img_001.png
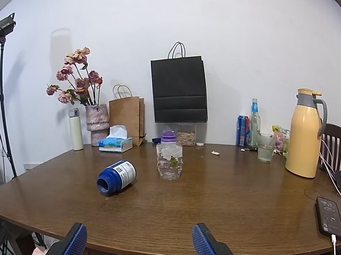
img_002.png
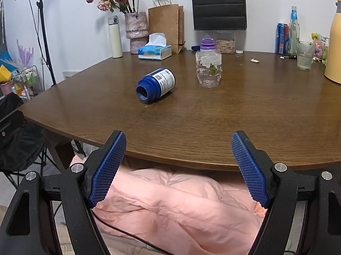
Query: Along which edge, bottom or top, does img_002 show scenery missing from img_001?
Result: bottom
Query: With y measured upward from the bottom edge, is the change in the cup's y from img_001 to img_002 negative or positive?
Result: positive
